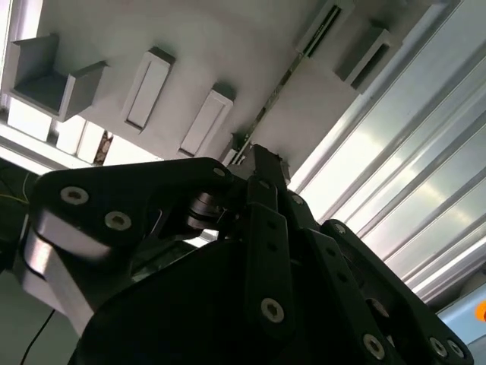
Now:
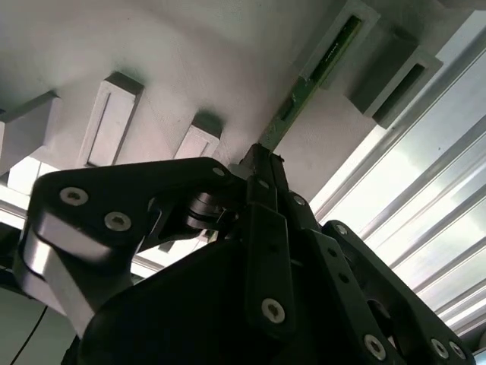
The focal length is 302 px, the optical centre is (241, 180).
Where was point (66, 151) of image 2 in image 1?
[109, 111]
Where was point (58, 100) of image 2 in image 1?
[107, 68]
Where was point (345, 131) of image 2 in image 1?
[332, 99]
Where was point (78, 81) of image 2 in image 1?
[125, 53]
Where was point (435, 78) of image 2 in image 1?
[403, 59]
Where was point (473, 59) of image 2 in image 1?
[431, 44]
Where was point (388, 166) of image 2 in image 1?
[367, 132]
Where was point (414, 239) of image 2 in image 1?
[391, 198]
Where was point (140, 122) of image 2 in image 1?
[171, 87]
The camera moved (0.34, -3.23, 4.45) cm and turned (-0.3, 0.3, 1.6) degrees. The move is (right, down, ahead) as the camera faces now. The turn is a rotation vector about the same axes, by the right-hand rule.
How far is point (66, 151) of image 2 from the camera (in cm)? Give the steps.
In image 1: (109, 111)
Lens distortion: small
Corrected for the turn = (109, 111) rotated by (0.3, -0.3, -1.6) degrees = (105, 113)
Disparity in x = 105 − 66 = 39 px
Pixels from centre = 105 − 241 = -136 px
Depth = (focal length × move right − pixels from centre × move ahead) ÷ disparity = (302 × 0.34 − (-136) × 4.45) ÷ 39 = (102.68 − (-605.2)) ÷ 39 = 707.88 ÷ 39 = 18.2 cm
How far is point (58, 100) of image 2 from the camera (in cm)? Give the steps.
In image 1: (107, 68)
Lens distortion: small
Corrected for the turn = (107, 68) rotated by (0.3, -0.3, -1.6) degrees = (102, 70)
Disparity in x = 102 − 58 = 44 px
Pixels from centre = 102 − 241 = -139 px
Depth = (focal length × move right − pixels from centre × move ahead) ÷ disparity = (302 × 0.34 − (-139) × 4.45) ÷ 44 = (102.68 − (-618.55)) ÷ 44 = 721.23 ÷ 44 = 16.4 cm
